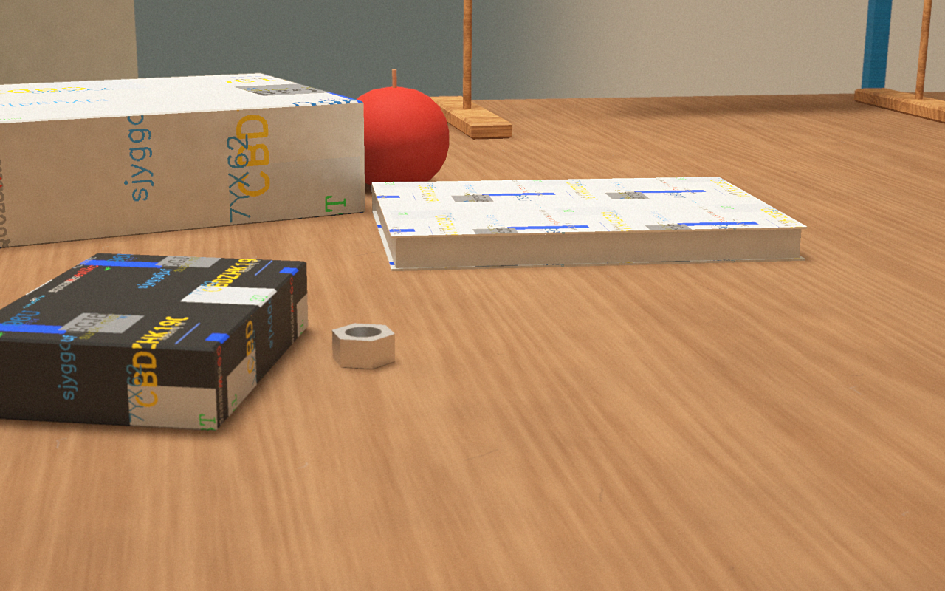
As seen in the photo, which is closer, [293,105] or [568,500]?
[568,500]

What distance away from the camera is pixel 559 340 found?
488mm

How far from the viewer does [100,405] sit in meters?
0.399

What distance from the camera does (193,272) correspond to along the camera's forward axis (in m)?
0.475

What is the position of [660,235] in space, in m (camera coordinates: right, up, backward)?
(0.084, 0.027, -0.600)

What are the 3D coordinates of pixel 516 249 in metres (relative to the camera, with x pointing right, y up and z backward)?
(0.019, 0.020, -0.592)

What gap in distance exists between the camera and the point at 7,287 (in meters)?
0.554

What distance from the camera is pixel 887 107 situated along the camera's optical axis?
1136 millimetres

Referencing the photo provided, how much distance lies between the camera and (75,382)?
0.398 m

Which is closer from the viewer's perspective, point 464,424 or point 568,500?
point 568,500

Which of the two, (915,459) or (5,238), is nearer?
(915,459)

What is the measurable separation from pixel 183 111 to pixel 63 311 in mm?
239

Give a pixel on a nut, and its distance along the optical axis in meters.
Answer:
[363, 346], 0.452 meters

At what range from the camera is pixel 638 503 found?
35.0 cm

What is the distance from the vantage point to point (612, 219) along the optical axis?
2.032 ft

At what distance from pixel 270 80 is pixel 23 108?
170 millimetres

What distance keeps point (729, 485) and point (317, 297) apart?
0.230m

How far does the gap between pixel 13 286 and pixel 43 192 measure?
0.266 feet
